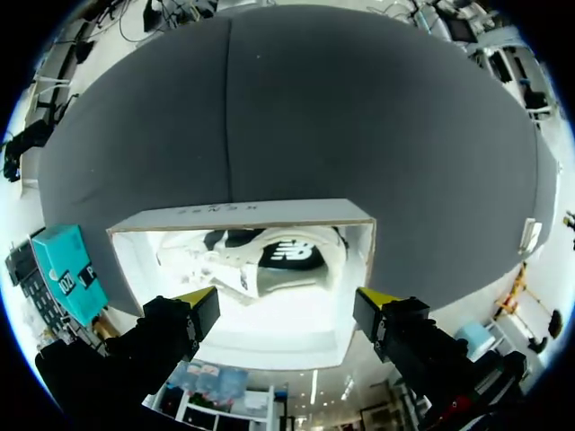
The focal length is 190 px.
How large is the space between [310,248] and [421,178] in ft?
0.747

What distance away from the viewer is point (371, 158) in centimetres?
25.6

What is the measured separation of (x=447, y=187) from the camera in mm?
263

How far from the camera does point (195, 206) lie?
27.5 centimetres

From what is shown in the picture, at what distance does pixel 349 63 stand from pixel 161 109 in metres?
0.319

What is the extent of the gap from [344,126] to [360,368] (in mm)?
2532

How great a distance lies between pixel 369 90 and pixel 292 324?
17.72 inches

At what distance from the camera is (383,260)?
305mm

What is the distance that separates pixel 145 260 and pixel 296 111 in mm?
371

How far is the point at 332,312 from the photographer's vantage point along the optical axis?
33.9 cm

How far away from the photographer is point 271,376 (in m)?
1.686

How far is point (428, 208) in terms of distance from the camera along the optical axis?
10.89 inches

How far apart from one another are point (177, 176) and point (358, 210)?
0.905 feet

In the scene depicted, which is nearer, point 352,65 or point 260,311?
point 352,65

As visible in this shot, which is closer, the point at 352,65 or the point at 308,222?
the point at 308,222

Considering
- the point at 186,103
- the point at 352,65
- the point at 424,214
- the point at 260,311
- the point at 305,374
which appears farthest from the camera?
the point at 305,374

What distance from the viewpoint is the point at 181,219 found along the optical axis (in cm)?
21.0

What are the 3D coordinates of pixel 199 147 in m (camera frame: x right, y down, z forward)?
(-0.138, -0.112, 0.255)

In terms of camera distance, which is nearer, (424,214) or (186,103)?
(186,103)

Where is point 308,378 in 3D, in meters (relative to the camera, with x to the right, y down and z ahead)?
(0.245, 1.917, 1.700)

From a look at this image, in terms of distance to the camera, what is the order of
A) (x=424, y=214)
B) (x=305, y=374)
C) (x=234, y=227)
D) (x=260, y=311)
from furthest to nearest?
(x=305, y=374)
(x=260, y=311)
(x=424, y=214)
(x=234, y=227)

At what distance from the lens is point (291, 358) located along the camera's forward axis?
0.982 feet

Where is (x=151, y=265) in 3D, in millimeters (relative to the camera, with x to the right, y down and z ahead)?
(-273, 90, 299)
